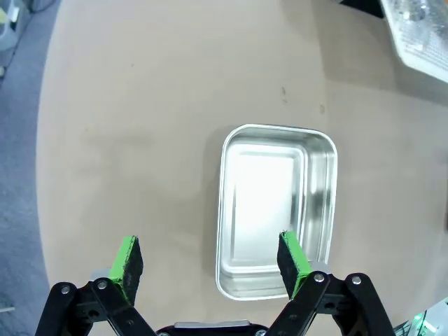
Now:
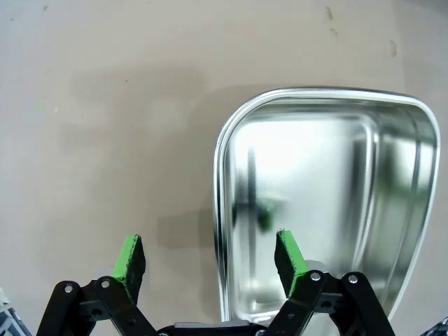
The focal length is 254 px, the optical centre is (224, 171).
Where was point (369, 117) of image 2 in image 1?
[301, 146]
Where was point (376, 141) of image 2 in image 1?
[307, 161]
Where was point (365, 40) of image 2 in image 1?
[303, 105]
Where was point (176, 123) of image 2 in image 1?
[199, 141]
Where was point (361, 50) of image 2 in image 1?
[300, 111]
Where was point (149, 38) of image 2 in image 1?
[191, 97]
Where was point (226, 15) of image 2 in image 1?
[230, 90]
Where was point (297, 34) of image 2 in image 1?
[264, 102]
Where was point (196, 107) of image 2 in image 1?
[210, 135]
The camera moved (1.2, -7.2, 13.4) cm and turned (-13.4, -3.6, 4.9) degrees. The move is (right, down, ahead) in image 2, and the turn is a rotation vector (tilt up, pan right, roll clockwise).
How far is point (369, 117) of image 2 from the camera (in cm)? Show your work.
Match in image 1: (301, 146)
Lens distortion: too large to triangulate
Depth by eye ≈ 15.1 cm
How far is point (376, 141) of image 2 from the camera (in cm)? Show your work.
Match in image 1: (307, 161)
Lens distortion: too large to triangulate
Depth by eye ≈ 15.7 cm
